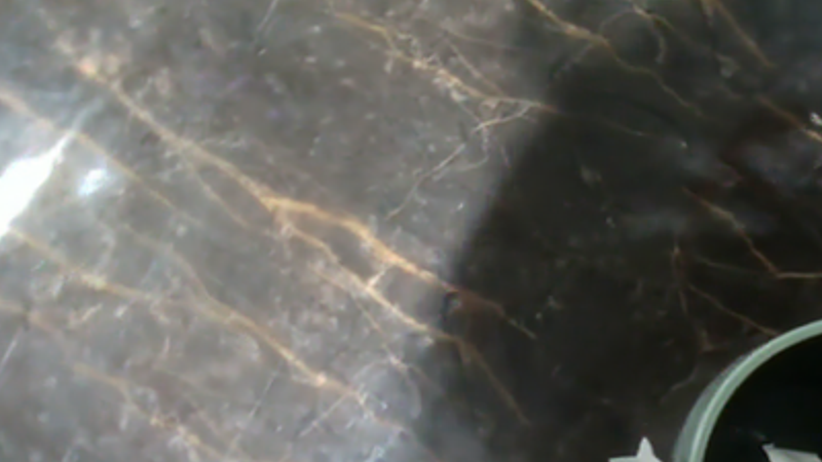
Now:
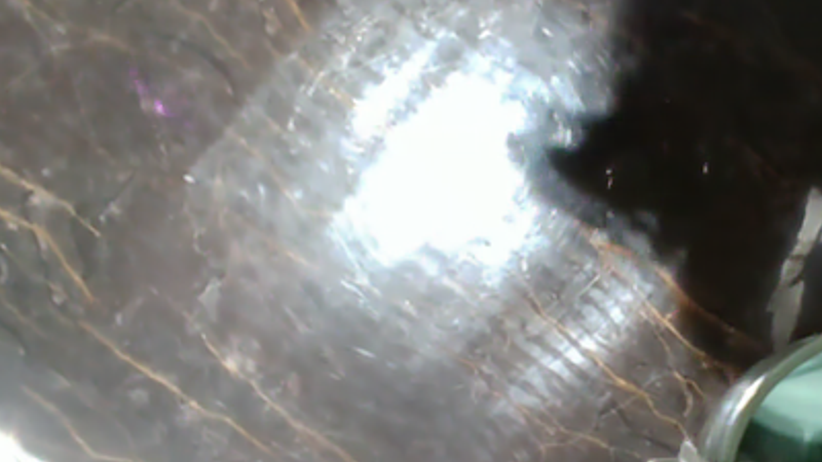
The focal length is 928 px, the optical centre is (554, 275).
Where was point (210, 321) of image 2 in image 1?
out of view
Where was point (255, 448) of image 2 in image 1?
out of view
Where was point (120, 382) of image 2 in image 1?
out of view
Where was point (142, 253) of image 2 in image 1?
out of view
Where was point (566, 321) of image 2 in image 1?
out of view
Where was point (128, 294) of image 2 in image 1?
out of view
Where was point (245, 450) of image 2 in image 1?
out of view
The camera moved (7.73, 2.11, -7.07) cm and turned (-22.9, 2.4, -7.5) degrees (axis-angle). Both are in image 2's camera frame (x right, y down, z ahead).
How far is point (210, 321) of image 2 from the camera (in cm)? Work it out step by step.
Match in image 1: out of view, so can't triangulate
Estimated depth ≈ 39.8 cm
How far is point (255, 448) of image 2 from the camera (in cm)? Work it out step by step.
Match in image 1: out of view, so can't triangulate
Estimated depth ≈ 41.2 cm
